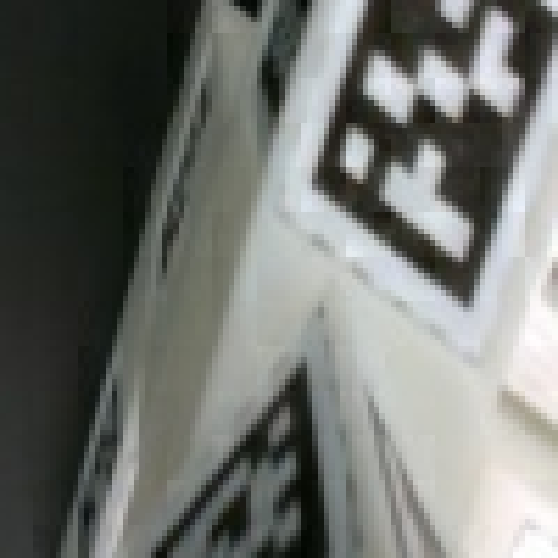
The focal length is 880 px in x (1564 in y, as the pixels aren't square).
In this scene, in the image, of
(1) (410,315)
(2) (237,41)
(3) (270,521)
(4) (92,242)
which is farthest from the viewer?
(4) (92,242)

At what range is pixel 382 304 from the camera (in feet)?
0.313

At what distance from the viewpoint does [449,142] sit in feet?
0.304

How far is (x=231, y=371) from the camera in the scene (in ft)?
0.304

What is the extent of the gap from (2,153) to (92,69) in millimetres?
22

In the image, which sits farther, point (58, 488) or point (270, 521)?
point (58, 488)

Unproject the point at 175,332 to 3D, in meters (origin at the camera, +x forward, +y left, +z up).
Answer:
(0.115, 0.014, -0.004)

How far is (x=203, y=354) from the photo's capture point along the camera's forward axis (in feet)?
0.317

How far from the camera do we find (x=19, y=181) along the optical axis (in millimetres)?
187

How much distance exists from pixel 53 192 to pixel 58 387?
26 mm

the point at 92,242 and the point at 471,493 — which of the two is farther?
the point at 92,242

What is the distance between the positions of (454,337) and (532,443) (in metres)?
0.028

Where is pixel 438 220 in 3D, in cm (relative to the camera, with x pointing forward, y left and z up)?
(9.4, -1.7, 0.4)

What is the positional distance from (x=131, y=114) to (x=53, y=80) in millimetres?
17

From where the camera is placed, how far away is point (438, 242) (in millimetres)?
95

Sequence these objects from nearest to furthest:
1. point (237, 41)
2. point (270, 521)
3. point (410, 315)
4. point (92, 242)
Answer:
point (270, 521) < point (410, 315) < point (237, 41) < point (92, 242)

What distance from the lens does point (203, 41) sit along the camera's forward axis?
0.567 ft

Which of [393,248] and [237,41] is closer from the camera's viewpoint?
[393,248]

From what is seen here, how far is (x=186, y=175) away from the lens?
0.154 metres

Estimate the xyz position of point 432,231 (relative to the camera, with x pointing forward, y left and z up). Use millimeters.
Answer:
(94, -16, 3)

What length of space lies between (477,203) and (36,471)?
134 millimetres

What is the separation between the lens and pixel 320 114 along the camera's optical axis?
0.298 ft
